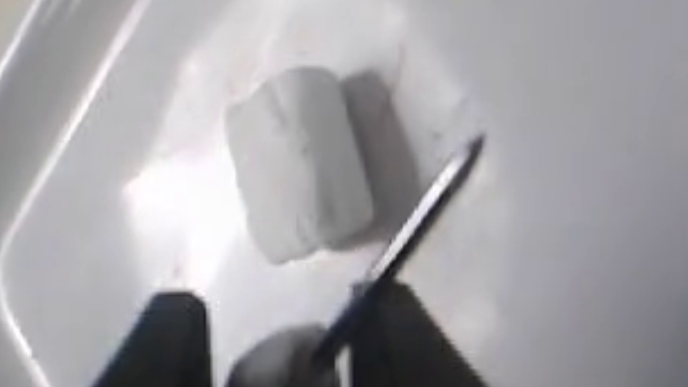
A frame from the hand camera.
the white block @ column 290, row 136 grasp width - 0.020m.
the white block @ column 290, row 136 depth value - 0.170m.
